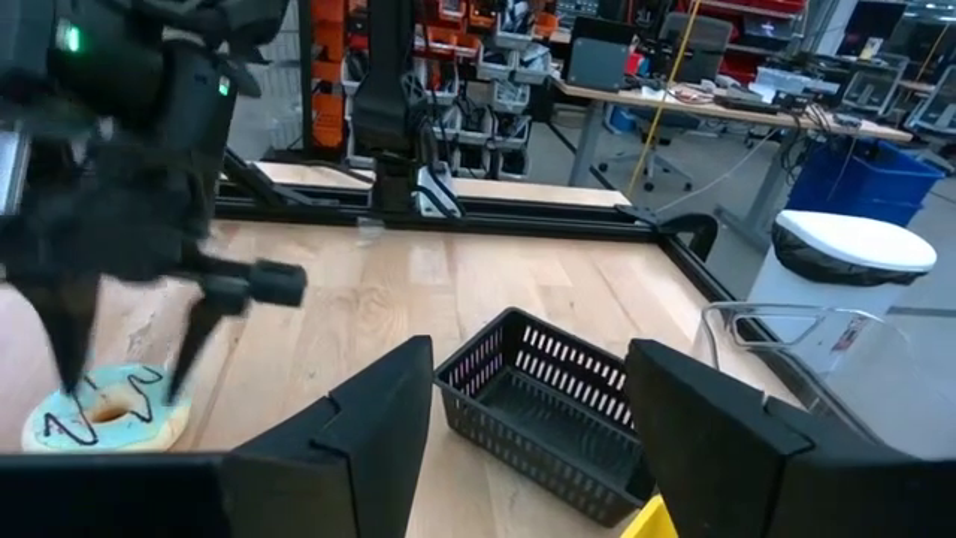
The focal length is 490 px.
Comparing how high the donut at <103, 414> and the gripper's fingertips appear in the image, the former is lower.
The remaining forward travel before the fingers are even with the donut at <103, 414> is 0.145 m.
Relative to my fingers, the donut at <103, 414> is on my left.
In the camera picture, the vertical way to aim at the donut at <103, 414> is down.
